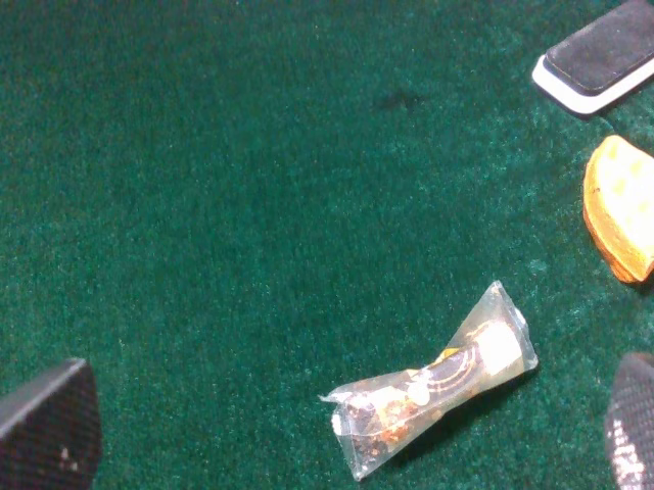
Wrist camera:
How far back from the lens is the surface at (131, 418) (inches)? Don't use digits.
fourteen inches
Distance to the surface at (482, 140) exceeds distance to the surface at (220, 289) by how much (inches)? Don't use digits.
three inches
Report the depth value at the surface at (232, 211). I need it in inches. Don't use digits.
eighteen inches
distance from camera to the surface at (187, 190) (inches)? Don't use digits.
eighteen inches
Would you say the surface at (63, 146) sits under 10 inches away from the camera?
no
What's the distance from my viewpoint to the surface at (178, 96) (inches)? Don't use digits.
twenty inches
